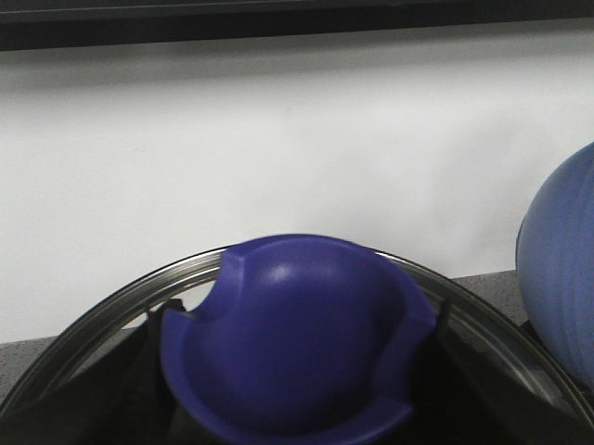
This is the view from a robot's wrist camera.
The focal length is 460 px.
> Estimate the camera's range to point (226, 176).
About 16.3 inches.
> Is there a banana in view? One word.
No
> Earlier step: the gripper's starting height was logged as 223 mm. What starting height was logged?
The logged starting height was 223 mm.
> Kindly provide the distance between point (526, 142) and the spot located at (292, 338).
About 17.0 inches.
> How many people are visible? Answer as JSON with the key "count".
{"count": 0}
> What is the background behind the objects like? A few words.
A plain white panel
